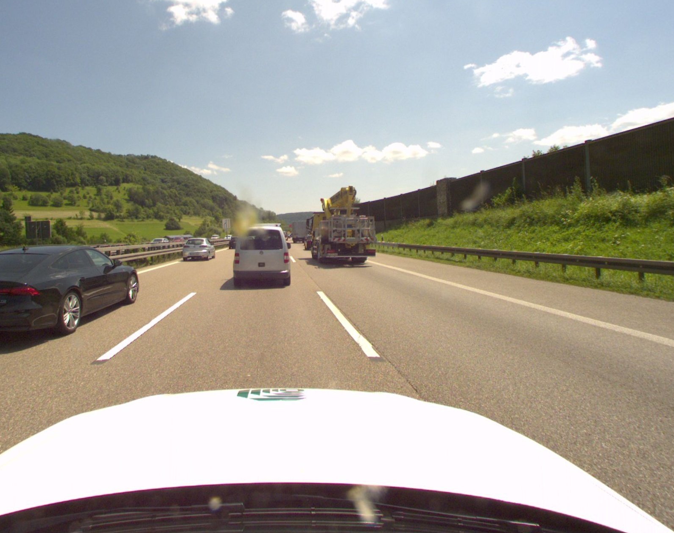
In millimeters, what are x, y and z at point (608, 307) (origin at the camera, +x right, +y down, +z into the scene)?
(5025, 723, 9000)

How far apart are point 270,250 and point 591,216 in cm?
1461

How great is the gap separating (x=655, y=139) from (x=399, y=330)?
1832 centimetres

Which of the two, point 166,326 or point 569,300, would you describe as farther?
point 569,300

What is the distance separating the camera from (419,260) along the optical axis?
22.7m

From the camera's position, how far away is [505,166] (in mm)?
29324

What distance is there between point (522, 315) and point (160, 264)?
18.6m

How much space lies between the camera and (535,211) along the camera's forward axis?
23.2 m

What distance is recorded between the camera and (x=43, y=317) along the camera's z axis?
5.27 meters

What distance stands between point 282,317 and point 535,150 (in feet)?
99.1

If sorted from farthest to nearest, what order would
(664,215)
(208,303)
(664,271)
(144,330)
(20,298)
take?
(664,215), (664,271), (208,303), (144,330), (20,298)

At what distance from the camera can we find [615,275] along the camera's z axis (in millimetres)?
12277

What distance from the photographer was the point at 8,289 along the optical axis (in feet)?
15.6

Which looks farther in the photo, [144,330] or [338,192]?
[338,192]

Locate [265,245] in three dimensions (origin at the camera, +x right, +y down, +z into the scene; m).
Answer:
(-2.13, -0.60, 11.66)

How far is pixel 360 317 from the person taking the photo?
7613 millimetres

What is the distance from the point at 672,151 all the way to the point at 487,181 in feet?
43.8

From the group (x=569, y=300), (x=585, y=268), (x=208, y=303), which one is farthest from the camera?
(x=585, y=268)

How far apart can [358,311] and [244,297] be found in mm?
3079

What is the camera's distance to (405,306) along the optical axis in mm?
8882

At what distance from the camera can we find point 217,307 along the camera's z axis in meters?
8.56

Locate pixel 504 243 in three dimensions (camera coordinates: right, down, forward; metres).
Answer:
(8.54, -1.31, 23.64)
